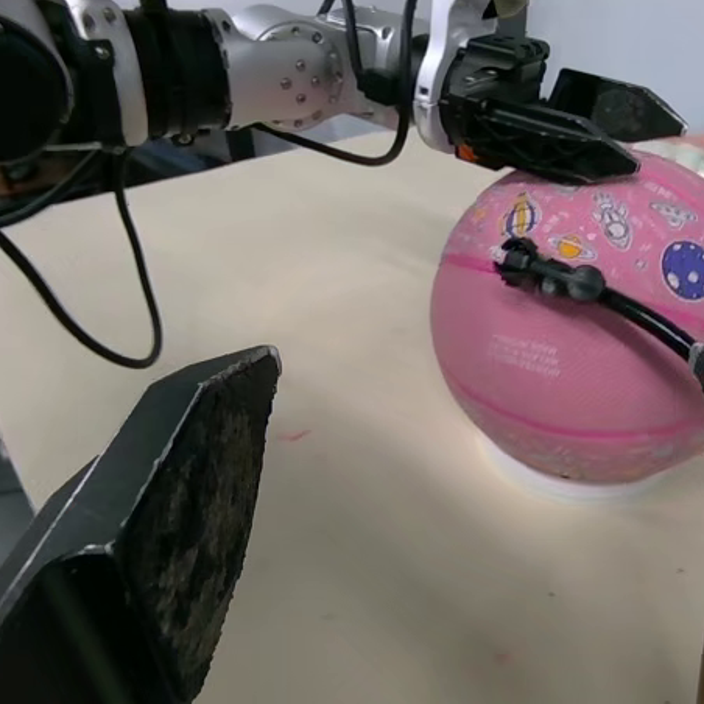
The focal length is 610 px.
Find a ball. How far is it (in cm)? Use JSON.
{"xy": [570, 388], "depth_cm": 26.6}
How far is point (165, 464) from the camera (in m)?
0.063
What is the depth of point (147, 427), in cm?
6.7
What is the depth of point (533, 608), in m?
0.274
